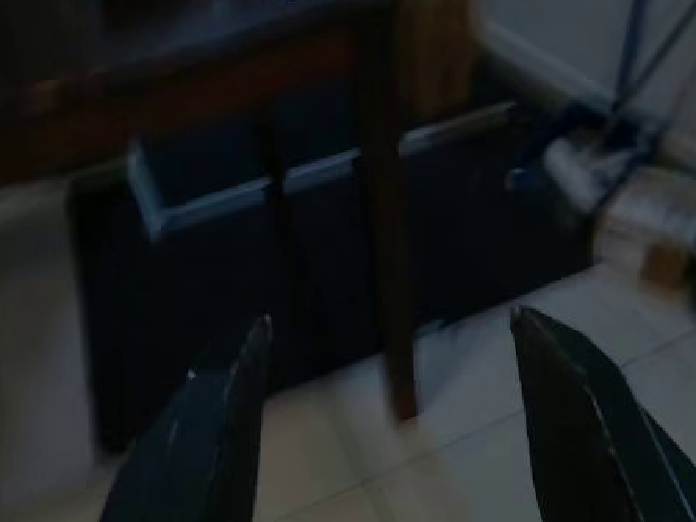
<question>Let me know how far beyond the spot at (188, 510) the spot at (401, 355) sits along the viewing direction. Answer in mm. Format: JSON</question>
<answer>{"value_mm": 839}</answer>
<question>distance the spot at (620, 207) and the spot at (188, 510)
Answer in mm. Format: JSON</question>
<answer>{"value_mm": 1181}</answer>
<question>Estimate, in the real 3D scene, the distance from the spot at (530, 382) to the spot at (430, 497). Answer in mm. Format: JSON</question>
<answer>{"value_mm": 880}</answer>
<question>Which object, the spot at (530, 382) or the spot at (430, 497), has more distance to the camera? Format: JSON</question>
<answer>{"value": "spot at (430, 497)"}</answer>
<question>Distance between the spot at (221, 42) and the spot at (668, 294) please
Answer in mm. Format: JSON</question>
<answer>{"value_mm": 920}</answer>
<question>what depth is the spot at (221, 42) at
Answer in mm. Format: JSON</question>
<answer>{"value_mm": 531}</answer>
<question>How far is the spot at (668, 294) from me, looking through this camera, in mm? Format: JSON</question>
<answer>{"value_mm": 1119}</answer>
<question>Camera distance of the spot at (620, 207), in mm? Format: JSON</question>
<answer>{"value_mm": 1131}</answer>
